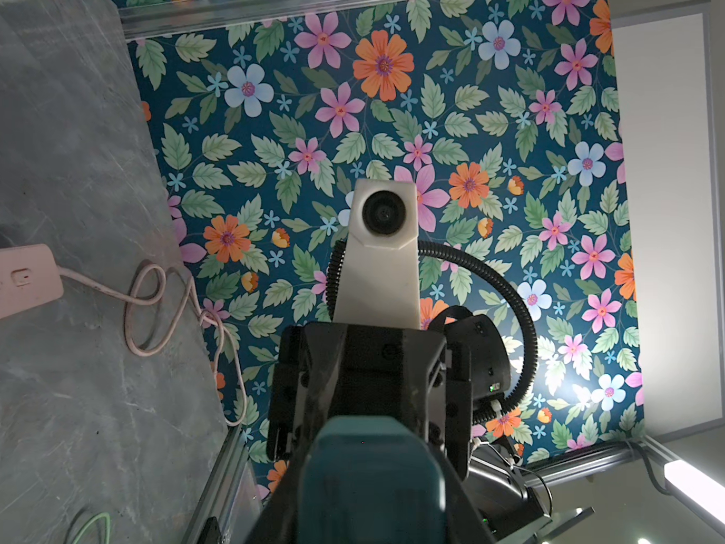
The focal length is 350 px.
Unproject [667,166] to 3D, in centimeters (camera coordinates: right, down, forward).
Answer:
(68.8, -22.4, 76.6)

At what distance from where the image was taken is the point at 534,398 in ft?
2.729

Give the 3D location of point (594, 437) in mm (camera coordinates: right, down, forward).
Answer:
(585, 390, 877)

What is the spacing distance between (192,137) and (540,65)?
688 mm

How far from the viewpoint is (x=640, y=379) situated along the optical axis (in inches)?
33.75

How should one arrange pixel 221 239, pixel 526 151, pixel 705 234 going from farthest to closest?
pixel 705 234
pixel 526 151
pixel 221 239

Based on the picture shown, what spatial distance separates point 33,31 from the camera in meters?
0.374

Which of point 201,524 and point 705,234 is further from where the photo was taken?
point 705,234

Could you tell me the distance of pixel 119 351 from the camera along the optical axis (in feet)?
1.378

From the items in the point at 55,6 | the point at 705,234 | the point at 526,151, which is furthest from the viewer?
the point at 705,234

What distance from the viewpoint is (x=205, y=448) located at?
58.7cm

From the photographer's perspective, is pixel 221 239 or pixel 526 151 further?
pixel 526 151

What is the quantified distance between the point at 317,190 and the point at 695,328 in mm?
963

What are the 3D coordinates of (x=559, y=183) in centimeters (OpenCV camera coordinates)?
(42.7, -17.9, 74.4)

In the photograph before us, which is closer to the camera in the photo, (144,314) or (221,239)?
(144,314)

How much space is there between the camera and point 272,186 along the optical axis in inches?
26.44

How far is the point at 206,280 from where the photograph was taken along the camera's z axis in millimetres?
684

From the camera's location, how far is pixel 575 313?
2.635ft

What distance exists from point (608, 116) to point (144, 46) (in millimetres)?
909

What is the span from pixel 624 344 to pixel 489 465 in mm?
700

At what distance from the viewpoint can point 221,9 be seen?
59.8 cm

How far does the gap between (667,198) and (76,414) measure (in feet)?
3.597

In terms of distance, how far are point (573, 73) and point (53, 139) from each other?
0.867 m
